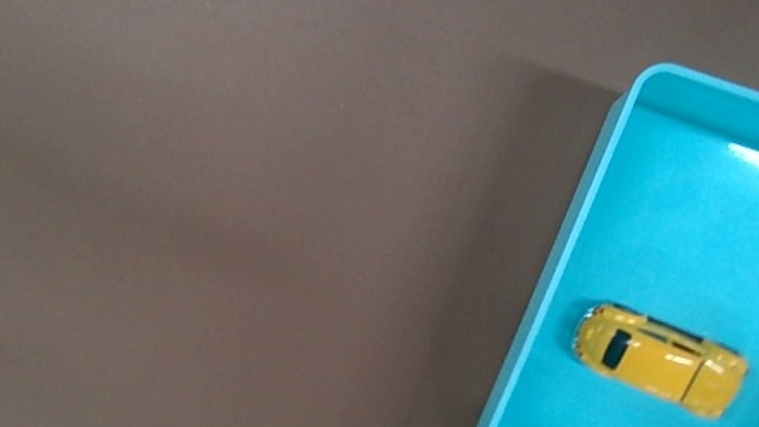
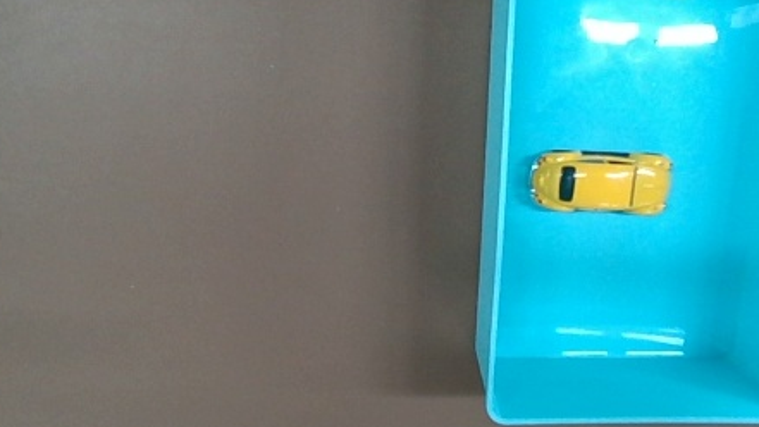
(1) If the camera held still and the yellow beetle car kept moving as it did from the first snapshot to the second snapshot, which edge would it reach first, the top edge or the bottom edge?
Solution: the top edge
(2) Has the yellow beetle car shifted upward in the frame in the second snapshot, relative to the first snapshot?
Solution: yes
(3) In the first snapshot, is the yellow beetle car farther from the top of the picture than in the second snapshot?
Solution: yes
